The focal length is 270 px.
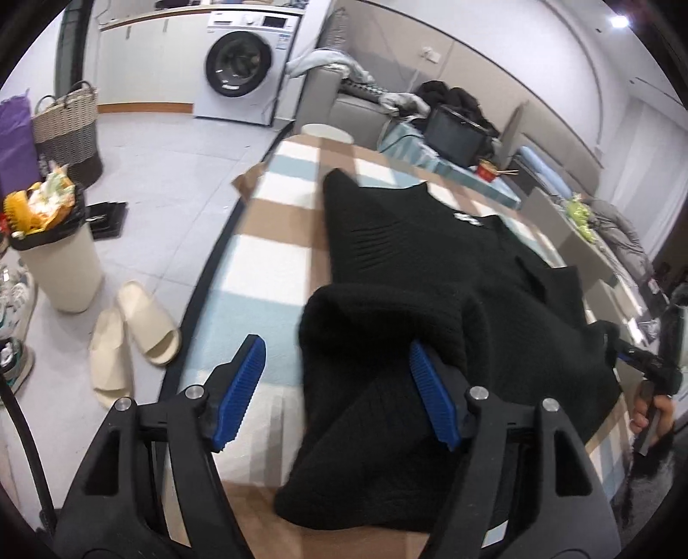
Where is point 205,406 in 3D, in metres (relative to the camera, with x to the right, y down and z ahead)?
(-0.039, 0.040, 0.066)

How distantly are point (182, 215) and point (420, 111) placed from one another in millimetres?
1712

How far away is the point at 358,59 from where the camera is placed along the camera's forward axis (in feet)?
6.497

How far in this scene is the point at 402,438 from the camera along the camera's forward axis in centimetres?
11.0

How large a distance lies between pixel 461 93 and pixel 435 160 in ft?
5.246

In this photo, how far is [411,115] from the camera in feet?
5.390

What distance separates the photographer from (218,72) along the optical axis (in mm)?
1562

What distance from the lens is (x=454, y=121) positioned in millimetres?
1044

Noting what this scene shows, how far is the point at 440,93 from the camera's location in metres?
2.004

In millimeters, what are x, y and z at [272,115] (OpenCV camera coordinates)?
(-525, -1332, 1920)

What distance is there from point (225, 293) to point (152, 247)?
957mm

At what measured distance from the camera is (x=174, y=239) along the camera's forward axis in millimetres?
954

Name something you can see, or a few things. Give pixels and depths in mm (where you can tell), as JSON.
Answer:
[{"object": "washing machine", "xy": [245, 65], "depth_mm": 1576}, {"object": "basket", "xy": [69, 129]}, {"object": "black knit sweater", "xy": [430, 267]}, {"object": "checked table", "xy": [267, 275], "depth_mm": 218}, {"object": "full bin", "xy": [56, 254]}]

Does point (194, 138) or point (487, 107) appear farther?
point (487, 107)

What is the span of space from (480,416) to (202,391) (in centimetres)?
8.5

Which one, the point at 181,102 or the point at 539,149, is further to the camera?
the point at 539,149

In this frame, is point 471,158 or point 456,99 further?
point 456,99

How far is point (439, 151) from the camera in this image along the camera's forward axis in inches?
46.52
